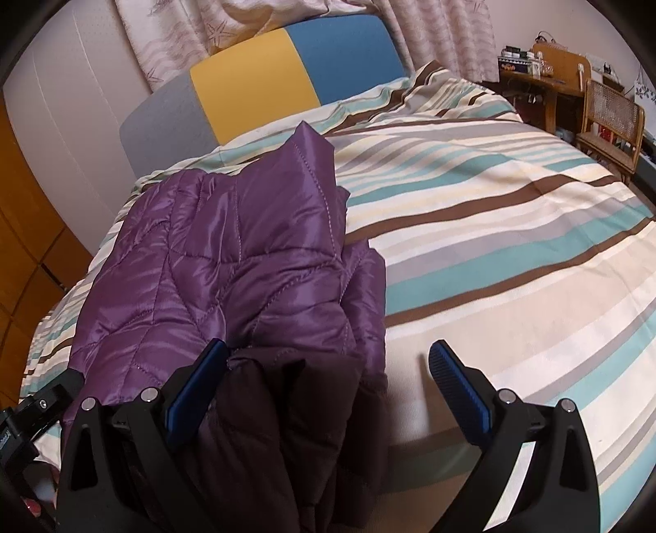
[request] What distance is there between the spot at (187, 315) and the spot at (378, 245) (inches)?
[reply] Taking depth into account, the spot at (187, 315) and the spot at (378, 245) are 5.9in apart.
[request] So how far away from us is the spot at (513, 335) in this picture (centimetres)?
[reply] In camera coordinates, the spot at (513, 335) has a depth of 12.0cm.
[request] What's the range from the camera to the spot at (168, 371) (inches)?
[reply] Seen from the camera, the spot at (168, 371) lies at a depth of 4.5in.
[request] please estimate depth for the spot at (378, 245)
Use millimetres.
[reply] From the lens, the spot at (378, 245) is about 201mm away.
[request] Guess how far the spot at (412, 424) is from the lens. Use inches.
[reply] The range from the camera to the spot at (412, 424) is 4.3in.
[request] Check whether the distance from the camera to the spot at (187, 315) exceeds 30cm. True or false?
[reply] false
